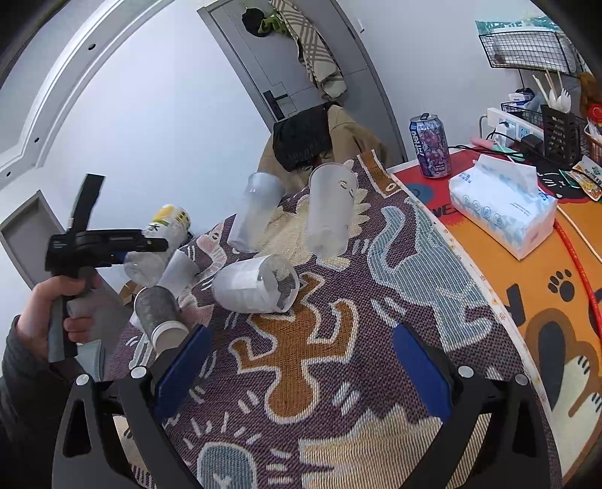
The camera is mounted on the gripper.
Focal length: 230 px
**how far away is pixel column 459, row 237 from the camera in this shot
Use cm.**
24.2 cm

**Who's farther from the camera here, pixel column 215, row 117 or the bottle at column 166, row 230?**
Pixel column 215, row 117

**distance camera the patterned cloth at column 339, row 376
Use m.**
0.188 m

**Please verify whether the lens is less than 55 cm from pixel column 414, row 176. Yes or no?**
Yes

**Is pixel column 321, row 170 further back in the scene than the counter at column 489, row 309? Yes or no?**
Yes

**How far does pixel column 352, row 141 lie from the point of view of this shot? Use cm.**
69.7 cm

